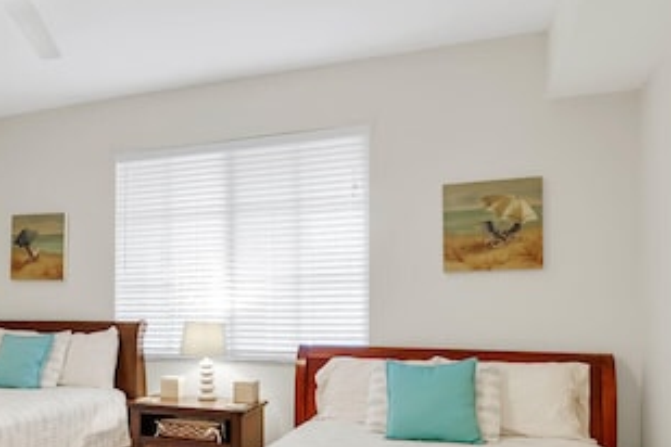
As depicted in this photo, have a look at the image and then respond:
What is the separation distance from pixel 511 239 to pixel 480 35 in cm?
110

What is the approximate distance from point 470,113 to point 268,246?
1.33 m

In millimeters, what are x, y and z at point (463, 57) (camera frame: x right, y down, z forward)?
(649, -878, 3792)

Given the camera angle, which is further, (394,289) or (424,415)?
(394,289)

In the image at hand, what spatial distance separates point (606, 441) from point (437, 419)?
3.30 feet

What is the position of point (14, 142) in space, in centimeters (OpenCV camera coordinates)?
(-240, -63, 437)

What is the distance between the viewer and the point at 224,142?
13.2 ft

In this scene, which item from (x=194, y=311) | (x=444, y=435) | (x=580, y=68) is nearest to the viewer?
(x=444, y=435)

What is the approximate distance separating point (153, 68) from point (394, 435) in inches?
99.2

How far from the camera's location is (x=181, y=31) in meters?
3.29

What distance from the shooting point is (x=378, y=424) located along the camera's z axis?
9.53 feet

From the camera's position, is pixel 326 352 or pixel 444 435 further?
pixel 326 352

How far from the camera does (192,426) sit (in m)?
3.21

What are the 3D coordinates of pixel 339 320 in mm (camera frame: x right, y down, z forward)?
(12, 583, 3732)

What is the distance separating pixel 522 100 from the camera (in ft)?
12.2

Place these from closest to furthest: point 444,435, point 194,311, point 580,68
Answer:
point 444,435 → point 580,68 → point 194,311

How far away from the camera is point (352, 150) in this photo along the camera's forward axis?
3871 millimetres

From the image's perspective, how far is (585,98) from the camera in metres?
3.69

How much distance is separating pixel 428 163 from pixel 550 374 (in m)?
1.30

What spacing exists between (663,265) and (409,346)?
3.99 feet

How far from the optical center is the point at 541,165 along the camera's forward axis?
3651 millimetres

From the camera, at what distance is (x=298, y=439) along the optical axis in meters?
2.64

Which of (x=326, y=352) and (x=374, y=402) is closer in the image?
(x=374, y=402)
